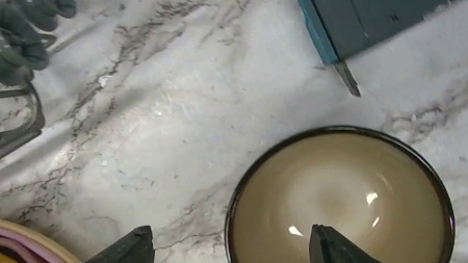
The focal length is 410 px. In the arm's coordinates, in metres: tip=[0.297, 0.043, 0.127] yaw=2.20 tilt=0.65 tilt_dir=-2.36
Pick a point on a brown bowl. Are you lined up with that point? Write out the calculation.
Brown bowl: pixel (346, 178)
Going straight down, the gripper lands at: (252, 197)
Offset right in the picture ≈ 0.052 m
Offset up in the picture ≈ 0.000 m
Picture right, in the arm's axes = (cos(yaw), sin(yaw)) = (cos(2.20), sin(2.20)) = (-0.589, 0.808)
Picture up, in the arm's axes = (-sin(yaw), cos(yaw)) = (-0.808, -0.589)
Move = offset right × picture right + offset up × picture up = 0.052 × (-0.589, 0.808) + 0.000 × (-0.808, -0.589) = (-0.031, 0.042) m
New position = tip + move = (0.297, 0.043) + (-0.031, 0.042) = (0.266, 0.085) m
Distance to move = √((-0.031)² + 0.042²) = 0.052 m
Lined up (within 0.02 m)? 0.052 ≥ 0.02, so no
